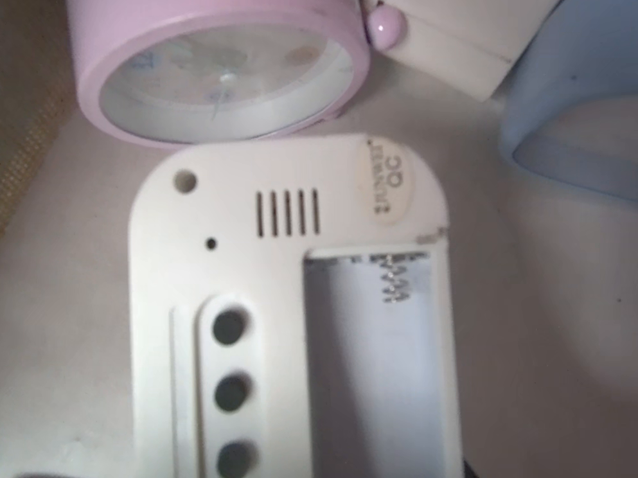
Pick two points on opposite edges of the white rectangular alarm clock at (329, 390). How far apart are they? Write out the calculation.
Actual size ≈ 4.9 cm
Opposite edges: (134, 395), (456, 388)
Apparent size = √((456 - 134)² + (395 - 388)²) = 322 px
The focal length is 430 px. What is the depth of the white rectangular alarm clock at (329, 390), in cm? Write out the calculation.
Depth = focal length × actual size / apparent size = 430 × 4.9 / 322 = 6.5 cm
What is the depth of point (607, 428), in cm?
14.2
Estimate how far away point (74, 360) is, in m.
0.13
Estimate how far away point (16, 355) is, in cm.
13.0
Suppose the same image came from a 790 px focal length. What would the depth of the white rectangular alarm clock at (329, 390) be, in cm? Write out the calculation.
Depth = focal length × actual size / apparent size = 790 × 4.9 / 322 = 12.0 cm
